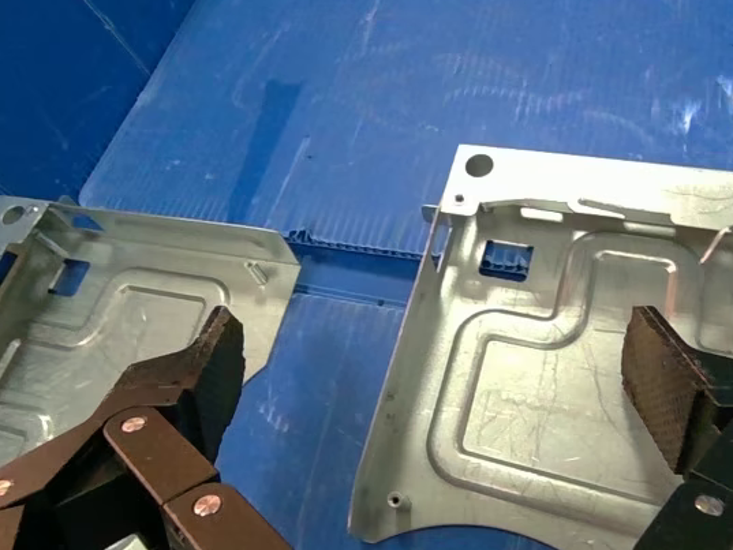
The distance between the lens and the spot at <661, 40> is 217mm.
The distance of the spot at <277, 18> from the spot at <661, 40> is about 164mm.
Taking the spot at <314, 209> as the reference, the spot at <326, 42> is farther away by 44mm.
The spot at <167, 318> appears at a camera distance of 208mm.
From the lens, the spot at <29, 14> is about 229mm away.
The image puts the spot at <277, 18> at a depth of 277mm.
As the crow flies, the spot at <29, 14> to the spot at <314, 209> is 131mm.
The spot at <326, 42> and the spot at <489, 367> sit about 165mm from each other.
